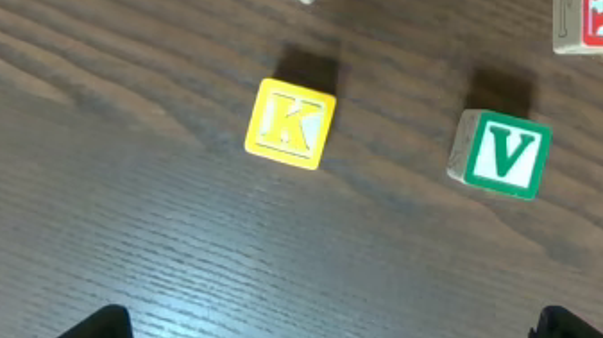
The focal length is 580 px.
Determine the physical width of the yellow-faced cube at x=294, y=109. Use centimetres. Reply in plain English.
The width across the yellow-faced cube at x=294, y=109 works out to 3.0 centimeters.
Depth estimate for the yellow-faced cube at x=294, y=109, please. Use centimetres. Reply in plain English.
The camera is separated from the yellow-faced cube at x=294, y=109 by 22.6 centimeters.
